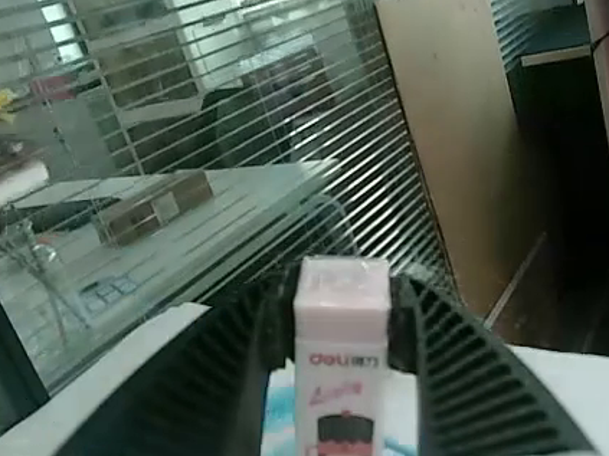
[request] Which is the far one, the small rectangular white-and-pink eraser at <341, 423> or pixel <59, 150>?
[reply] The farther one is pixel <59, 150>.
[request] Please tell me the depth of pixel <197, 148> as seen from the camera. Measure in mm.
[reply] Somewhere near 938 millimetres.
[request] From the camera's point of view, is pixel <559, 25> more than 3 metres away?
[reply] No
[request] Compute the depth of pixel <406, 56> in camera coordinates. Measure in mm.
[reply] 1282 millimetres from the camera.
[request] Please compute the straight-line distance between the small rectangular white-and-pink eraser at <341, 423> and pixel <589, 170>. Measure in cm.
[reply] Estimated: 205.2 centimetres.
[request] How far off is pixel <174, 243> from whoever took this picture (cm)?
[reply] 91.4 centimetres.
